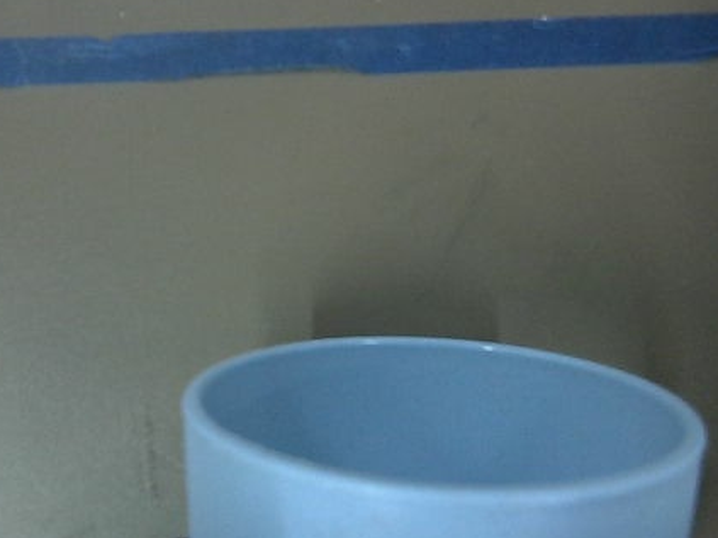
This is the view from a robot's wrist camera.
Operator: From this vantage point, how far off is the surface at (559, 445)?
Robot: 15.7 cm
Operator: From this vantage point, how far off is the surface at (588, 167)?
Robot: 16.4 cm
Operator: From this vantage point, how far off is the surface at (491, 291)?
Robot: 16.5 cm
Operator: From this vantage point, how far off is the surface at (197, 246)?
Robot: 16.5 cm
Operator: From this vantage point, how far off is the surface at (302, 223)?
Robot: 16.5 cm
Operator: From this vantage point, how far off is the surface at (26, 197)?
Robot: 16.5 cm
